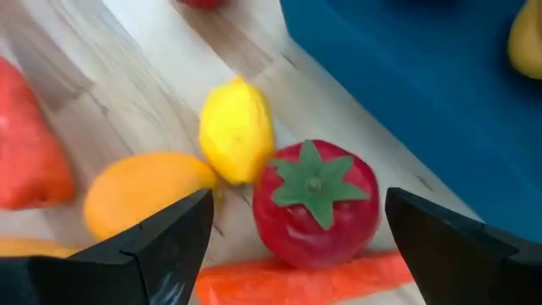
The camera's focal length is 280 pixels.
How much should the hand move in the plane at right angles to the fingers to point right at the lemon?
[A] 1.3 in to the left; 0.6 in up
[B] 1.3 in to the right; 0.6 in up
A
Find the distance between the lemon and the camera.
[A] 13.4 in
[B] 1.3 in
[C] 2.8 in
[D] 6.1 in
D
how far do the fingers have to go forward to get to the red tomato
0.5 in
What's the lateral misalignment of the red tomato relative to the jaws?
0.3 in to the right
